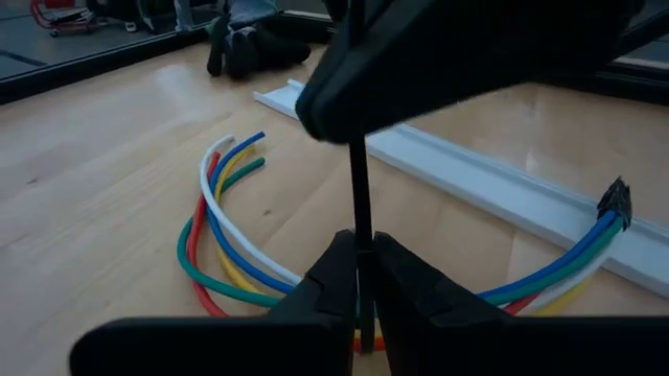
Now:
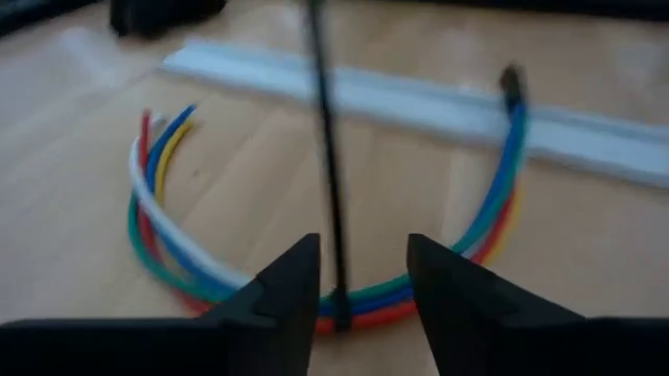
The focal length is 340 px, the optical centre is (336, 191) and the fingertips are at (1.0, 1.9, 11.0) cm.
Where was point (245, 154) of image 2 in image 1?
[315, 197]
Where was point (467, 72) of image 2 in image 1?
[533, 154]
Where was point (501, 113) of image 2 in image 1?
[588, 215]
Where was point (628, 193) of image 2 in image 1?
out of view
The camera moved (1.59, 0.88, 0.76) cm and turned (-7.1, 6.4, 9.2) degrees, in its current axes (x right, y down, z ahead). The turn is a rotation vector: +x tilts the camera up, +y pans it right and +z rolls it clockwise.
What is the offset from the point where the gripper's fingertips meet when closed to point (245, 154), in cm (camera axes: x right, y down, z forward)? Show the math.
Match in image 1: (315, 197)
Lens distortion: small
Without the rotation = (315, 197) rotated by (7.1, -6.4, -9.2) degrees = (274, 161)
Disparity in x = 274 - 245 = 29 px
Pixels from centre = 274 - 336 = -62 px
Depth = (focal length * move right - pixels from centre * move ahead) / disparity = (340 * 1.59 - (-62) * 0.76) / 29 = (540.6 - (-47.12)) / 29 = 587.72 / 29 = 20.3 cm
Right of the camera = (x - centre x) * depth / focal length = (245 - 336) * 20.3 / 340 = -5.4 cm
Down from the camera = (y - centre y) * depth / focal length = (154 - 191) * 20.3 / 340 = -2.2 cm
From the fingertips = (right, down, depth) - fingertips = (-5.4, -2.2, 20.3) - (1.0, 1.9, 11.0) = (-6.4, -4.1, 9.3) cm
Between the fingers? no
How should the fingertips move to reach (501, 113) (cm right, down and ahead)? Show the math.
Match in image 1: (588, 215)
Lens distortion: too large to triangulate
Estimated depth ≈ 23.5 cm
Right of the camera = (x - centre x) * depth / focal length = (501 - 336) * 23.5 / 340 = 11.4 cm
Down from the camera = (y - centre y) * depth / focal length = (113 - 191) * 23.5 / 340 = -5.4 cm
From the fingertips = (right, down, depth) - fingertips = (11.4, -5.4, 23.5) - (1.0, 1.9, 11.0) = (10.4, -7.3, 12.5) cm
Between the fingers? no
